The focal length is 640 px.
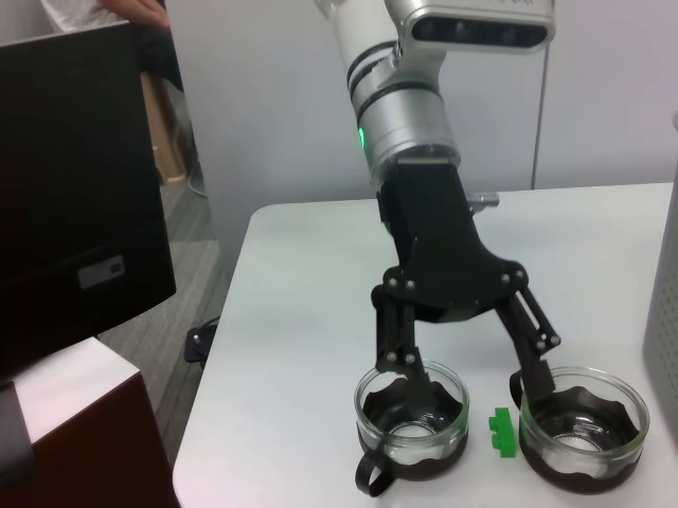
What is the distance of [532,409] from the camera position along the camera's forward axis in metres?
0.422

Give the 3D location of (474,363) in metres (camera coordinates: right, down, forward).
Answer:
(0.101, 0.083, 0.505)

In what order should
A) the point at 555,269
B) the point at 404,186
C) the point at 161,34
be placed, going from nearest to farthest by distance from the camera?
1. the point at 404,186
2. the point at 555,269
3. the point at 161,34

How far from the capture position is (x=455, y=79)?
2.245 feet

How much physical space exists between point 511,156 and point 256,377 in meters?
0.398

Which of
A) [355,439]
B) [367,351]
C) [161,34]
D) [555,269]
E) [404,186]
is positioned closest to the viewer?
[404,186]

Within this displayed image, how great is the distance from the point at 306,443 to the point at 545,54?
1.511 feet

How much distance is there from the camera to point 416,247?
37.8 centimetres

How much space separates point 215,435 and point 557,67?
0.498m

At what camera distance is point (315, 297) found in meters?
0.591

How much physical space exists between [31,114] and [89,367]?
15.29 inches

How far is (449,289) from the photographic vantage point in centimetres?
37.0

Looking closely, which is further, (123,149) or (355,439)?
(123,149)

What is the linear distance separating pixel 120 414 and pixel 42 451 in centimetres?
10.1

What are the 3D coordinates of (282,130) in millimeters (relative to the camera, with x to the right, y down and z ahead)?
(-71, -144, 726)

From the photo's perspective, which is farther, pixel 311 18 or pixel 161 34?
pixel 161 34

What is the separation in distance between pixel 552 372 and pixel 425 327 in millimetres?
140

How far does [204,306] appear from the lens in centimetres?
181.5

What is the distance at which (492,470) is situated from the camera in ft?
1.390

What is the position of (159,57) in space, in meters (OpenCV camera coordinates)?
(-0.642, -0.692, 2.235)

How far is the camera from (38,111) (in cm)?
56.8

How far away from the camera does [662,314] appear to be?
1.444 ft

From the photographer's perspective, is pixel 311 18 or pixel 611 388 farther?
pixel 311 18
